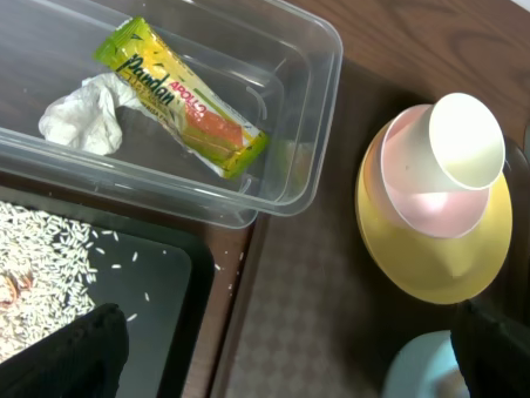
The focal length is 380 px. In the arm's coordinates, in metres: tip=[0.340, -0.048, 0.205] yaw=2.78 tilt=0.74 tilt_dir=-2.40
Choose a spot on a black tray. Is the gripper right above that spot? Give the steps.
Black tray: at (162, 282)
Going straight down, the gripper lands at: (178, 280)
Gap right in the picture ≈ -0.011 m
Gap up in the picture ≈ -0.001 m
Picture right, in the arm's axes = (cos(yaw), sin(yaw)) = (cos(2.78), sin(2.78)) = (-0.935, 0.354)
Picture up, in the arm's axes = (-sin(yaw), cos(yaw)) = (-0.354, -0.935)
Move = gap right × picture right + gap up × picture up = -0.011 × (-0.935, 0.354) + (-0.001) × (-0.354, -0.935) = (0.011, -0.003) m
New position = tip + move = (0.340, -0.048) + (0.011, -0.003) = (0.351, -0.051) m
Length of the move = √(0.011² + (-0.003)²) = 0.011 m
Lined up (within 0.02 m)? 0.011 < 0.02, so yes
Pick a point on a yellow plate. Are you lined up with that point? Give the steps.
Yellow plate: at (437, 268)
Going straight down, the gripper lands at: (178, 280)
Gap right in the picture ≈ 0.242 m
Gap up in the picture ≈ 0.010 m
Picture right, in the arm's axes = (cos(yaw), sin(yaw)) = (cos(2.78), sin(2.78)) = (-0.935, 0.354)
Picture up, in the arm's axes = (-sin(yaw), cos(yaw)) = (-0.354, -0.935)
Move = gap right × picture right + gap up × picture up = 0.242 × (-0.935, 0.354) + 0.010 × (-0.354, -0.935) = (-0.230, 0.076) m
New position = tip + move = (0.340, -0.048) + (-0.230, 0.076) = (0.110, 0.028) m
Length of the move = √((-0.230)² + 0.076²) = 0.242 m
Lined up (within 0.02 m)? 0.242 ≥ 0.02, so no
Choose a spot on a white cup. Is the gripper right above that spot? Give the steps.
White cup: at (466, 140)
Going straight down, the gripper lands at: (178, 280)
Gap right in the picture ≈ 0.208 m
Gap up in the picture ≈ 0.112 m
Picture right, in the arm's axes = (cos(yaw), sin(yaw)) = (cos(2.78), sin(2.78)) = (-0.935, 0.354)
Picture up, in the arm's axes = (-sin(yaw), cos(yaw)) = (-0.354, -0.935)
Move = gap right × picture right + gap up × picture up = 0.208 × (-0.935, 0.354) + 0.112 × (-0.354, -0.935) = (-0.234, -0.031) m
New position = tip + move = (0.340, -0.048) + (-0.234, -0.031) = (0.106, -0.079) m
Length of the move = √((-0.234)² + (-0.031)²) = 0.236 m
Lined up (within 0.02 m)? 0.236 ≥ 0.02, so no
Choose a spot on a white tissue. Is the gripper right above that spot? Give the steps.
White tissue: at (85, 115)
Going straight down, the gripper lands at: (178, 280)
Gap right in the picture ≈ -0.071 m
Gap up in the picture ≈ 0.109 m
Picture right, in the arm's axes = (cos(yaw), sin(yaw)) = (cos(2.78), sin(2.78)) = (-0.935, 0.354)
Picture up, in the arm's axes = (-sin(yaw), cos(yaw)) = (-0.354, -0.935)
Move = gap right × picture right + gap up × picture up = -0.071 × (-0.935, 0.354) + 0.109 × (-0.354, -0.935) = (0.028, -0.127) m
New position = tip + move = (0.340, -0.048) + (0.028, -0.127) = (0.368, -0.175) m
Length of the move = √(0.028² + (-0.127)²) = 0.130 m
Lined up (within 0.02 m)? 0.130 ≥ 0.02, so no
